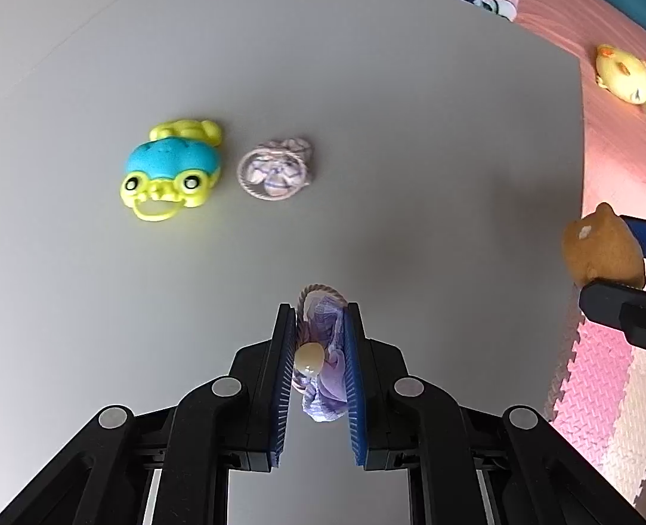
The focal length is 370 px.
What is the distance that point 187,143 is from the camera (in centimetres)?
17.7

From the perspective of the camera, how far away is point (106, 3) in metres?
0.272

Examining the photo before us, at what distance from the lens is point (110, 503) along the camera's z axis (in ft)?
0.155

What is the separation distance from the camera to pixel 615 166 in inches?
24.43

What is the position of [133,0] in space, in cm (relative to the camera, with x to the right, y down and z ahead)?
(-20.2, -27.3, 27.7)

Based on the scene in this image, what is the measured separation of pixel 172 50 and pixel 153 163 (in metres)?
0.143

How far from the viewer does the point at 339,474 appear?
0.149m

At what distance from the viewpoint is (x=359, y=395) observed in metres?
0.078

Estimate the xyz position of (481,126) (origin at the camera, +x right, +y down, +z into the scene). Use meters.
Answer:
(0.112, -0.094, 0.230)

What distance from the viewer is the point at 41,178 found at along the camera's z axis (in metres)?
0.194

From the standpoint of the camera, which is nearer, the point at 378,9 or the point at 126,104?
the point at 126,104

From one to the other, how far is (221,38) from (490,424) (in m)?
0.305

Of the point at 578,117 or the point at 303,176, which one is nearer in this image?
the point at 303,176

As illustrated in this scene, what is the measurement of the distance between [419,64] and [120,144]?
0.226 metres

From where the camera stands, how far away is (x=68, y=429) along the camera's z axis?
0.470ft

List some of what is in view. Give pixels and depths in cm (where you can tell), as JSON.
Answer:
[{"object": "grey table", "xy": [379, 94], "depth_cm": 23.3}, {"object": "cream bead", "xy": [320, 363], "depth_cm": 11.2}, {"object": "blue-and-yellow frog toy", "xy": [170, 172], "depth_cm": 17.1}, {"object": "yellow plush", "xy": [624, 79]}]

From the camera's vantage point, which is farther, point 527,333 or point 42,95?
point 42,95

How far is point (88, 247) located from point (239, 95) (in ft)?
0.454
